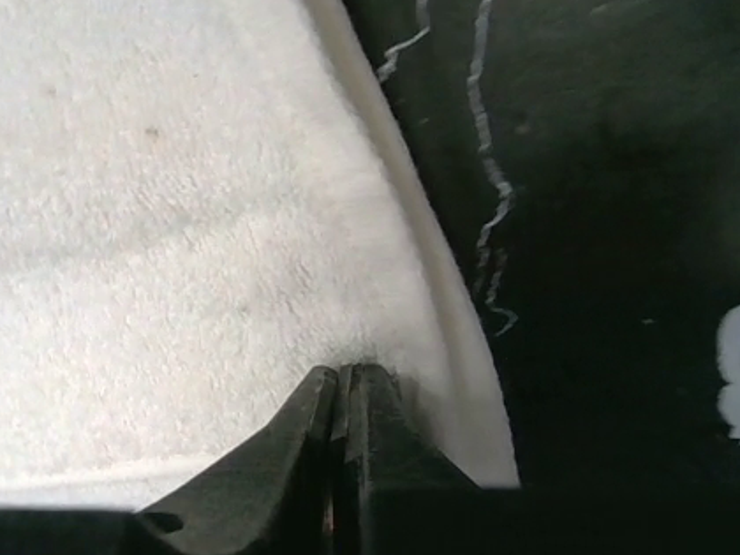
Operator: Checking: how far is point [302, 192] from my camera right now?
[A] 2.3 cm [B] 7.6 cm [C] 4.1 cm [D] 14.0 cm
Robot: [D] 14.0 cm
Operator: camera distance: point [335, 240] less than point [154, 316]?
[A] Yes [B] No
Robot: [A] Yes
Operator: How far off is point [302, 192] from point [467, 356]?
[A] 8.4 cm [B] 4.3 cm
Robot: [B] 4.3 cm
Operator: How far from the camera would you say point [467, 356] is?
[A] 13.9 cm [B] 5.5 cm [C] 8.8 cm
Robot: [A] 13.9 cm
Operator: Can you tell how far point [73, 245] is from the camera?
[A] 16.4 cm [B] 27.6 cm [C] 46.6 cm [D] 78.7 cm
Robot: [A] 16.4 cm
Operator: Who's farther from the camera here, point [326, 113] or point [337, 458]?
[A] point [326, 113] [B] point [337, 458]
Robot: [A] point [326, 113]
